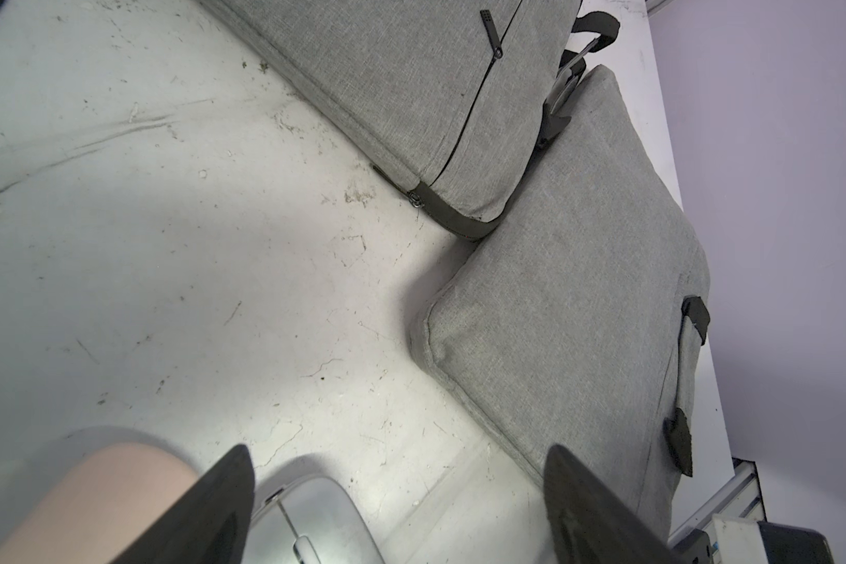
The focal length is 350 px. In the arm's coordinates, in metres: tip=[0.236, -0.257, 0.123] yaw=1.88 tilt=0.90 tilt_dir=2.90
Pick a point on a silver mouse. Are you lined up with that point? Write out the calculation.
Silver mouse: at (312, 532)
Spot straight below the gripper: (294, 419)
Gap right in the picture: about 0.008 m
Gap up in the picture: about -0.046 m
Picture right, in the arm's axes = (cos(yaw), sin(yaw)) = (cos(1.88), sin(1.88)) = (-0.304, 0.953)
Picture up, in the arm's axes = (-sin(yaw), cos(yaw)) = (-0.953, -0.304)
Move = gap right * picture right + gap up * picture up = 0.008 * (-0.304, 0.953) + (-0.046) * (-0.953, -0.304) = (0.041, 0.022) m
New position = tip + move = (0.236, -0.257) + (0.041, 0.022) = (0.277, -0.235) m
Length of the move = sqrt(0.041^2 + 0.022^2) = 0.047 m
Lined up (within 0.02 m)? 0.047 >= 0.02, so no
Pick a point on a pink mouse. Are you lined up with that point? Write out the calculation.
Pink mouse: at (92, 511)
Spot straight below the gripper: (294, 419)
Gap right in the picture: about -0.074 m
Gap up in the picture: about -0.021 m
Picture right, in the arm's axes = (cos(yaw), sin(yaw)) = (cos(1.88), sin(1.88)) = (-0.304, 0.953)
Picture up, in the arm's axes = (-sin(yaw), cos(yaw)) = (-0.953, -0.304)
Move = gap right * picture right + gap up * picture up = -0.074 * (-0.304, 0.953) + (-0.021) * (-0.953, -0.304) = (0.043, -0.064) m
New position = tip + move = (0.236, -0.257) + (0.043, -0.064) = (0.279, -0.321) m
Length of the move = sqrt(0.043^2 + (-0.064)^2) = 0.077 m
Lined up (within 0.02 m)? 0.077 >= 0.02, so no
